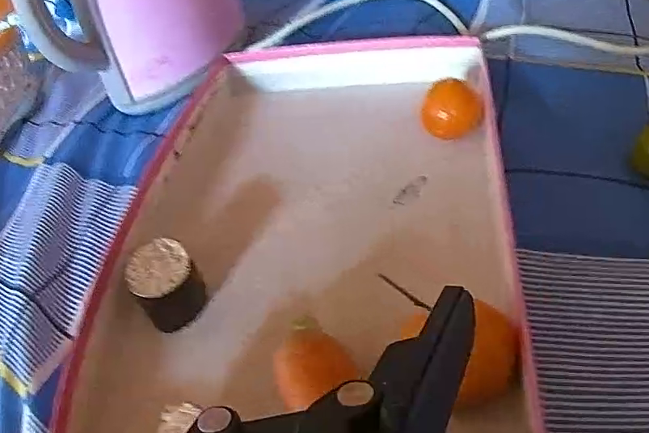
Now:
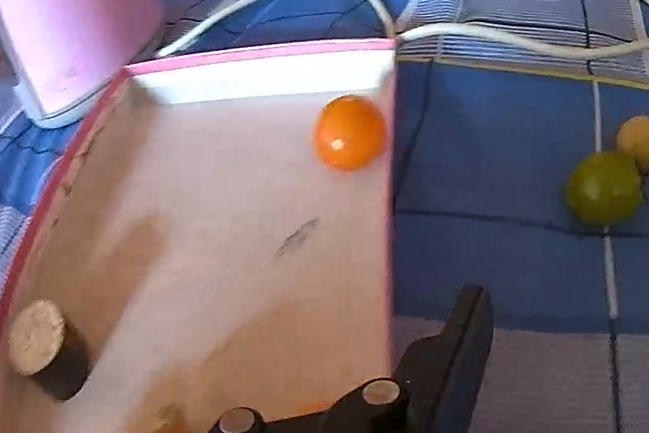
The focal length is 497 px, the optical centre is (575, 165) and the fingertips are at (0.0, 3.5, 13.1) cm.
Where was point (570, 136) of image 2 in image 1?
[628, 114]
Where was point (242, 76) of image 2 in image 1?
[342, 66]
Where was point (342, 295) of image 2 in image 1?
[457, 233]
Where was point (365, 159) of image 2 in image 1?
[466, 130]
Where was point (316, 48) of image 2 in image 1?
[411, 43]
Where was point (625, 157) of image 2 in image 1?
out of view
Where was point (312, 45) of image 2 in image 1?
[407, 41]
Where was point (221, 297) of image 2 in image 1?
[342, 237]
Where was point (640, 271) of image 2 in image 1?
out of view
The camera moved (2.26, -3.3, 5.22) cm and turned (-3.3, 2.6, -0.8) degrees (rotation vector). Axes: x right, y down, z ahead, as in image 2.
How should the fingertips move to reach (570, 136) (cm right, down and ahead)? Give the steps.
Same point in image 1: (628, 114)
Lens distortion: small
Corrected for the turn = (628, 114) rotated by (3.3, -2.6, 0.8) degrees = (607, 86)
Disparity in y = 86 - 136 = -50 px
Pixels from centre = 86 - 165 = -79 px
Depth = (focal length · move down - pixels from centre · move ahead) / disparity = (497 · (-3.3) - (-79) · 5.22) / (-50) = (-1640.1 - (-412.38)) / (-50) = -1227.72 / (-50) = 24.6 cm
Right of the camera = (x - centre x) · depth / focal length = (570 - 575) · 24.6 / 497 = -0.2 cm
Down from the camera = (y - centre y) · depth / focal length = (136 - 165) · 24.6 / 497 = -1.4 cm
Offset = (right, down, depth) - fingertips = (-0.2, -1.4, 24.6) - (0.0, 3.5, 13.1) = (-0.2, -4.9, 11.5) cm
Between the fingers? no
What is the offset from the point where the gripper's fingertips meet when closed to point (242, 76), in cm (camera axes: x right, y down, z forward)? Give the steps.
Same point in image 1: (342, 66)
Lens distortion: too large to triangulate
Depth by eye ≈ 23.2 cm
Right of the camera ≈ -18.9 cm
Down from the camera ≈ -5.0 cm
Offset = (right, down, depth) - fingertips = (-18.9, -5.0, 23.2) - (0.0, 3.5, 13.1) = (-18.9, -8.5, 10.1) cm
Between the fingers? no
